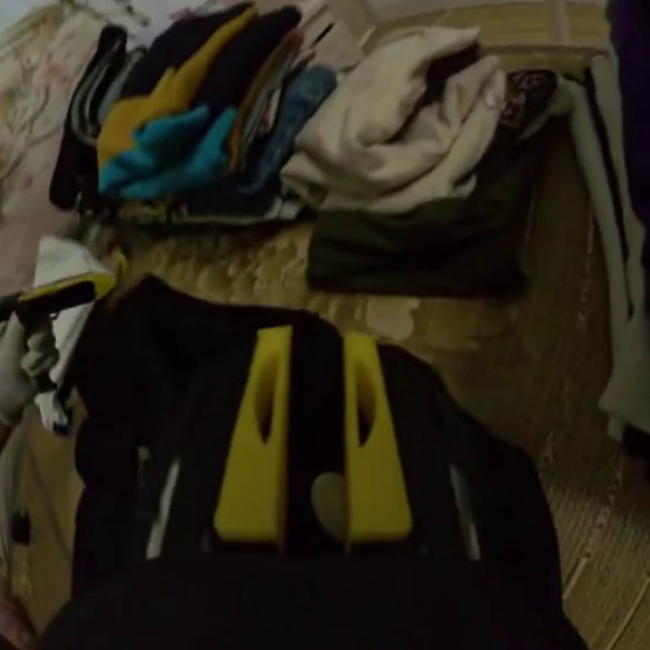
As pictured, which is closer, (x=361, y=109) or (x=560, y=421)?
(x=560, y=421)

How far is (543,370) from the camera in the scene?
0.984 feet

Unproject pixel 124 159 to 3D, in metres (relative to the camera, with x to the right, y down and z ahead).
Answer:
(-0.295, -0.252, 0.404)

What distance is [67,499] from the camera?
0.677 m

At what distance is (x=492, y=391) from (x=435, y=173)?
0.244 meters

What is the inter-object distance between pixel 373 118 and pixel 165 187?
31.3cm

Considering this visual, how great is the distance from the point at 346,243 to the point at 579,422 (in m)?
0.339

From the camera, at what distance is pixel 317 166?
444mm

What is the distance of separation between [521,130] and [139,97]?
1.841 ft

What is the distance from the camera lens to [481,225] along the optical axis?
312mm

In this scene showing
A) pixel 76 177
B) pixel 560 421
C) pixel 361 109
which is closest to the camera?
pixel 560 421

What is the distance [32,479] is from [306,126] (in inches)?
56.29

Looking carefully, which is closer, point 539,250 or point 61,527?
point 539,250

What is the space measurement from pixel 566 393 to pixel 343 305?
11.83 inches

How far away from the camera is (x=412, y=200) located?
35.2 cm

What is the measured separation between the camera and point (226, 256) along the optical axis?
657mm

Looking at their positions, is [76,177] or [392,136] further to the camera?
[76,177]

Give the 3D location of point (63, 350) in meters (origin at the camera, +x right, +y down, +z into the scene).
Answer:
(-0.753, 0.060, 0.767)

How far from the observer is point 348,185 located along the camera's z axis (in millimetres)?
417

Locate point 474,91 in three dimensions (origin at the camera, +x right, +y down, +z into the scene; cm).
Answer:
(19.6, -30.7, 34.8)

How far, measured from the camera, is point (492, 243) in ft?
1.065

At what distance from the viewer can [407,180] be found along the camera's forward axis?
1.172ft

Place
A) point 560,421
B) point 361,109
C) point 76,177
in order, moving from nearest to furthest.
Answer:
point 560,421 → point 361,109 → point 76,177
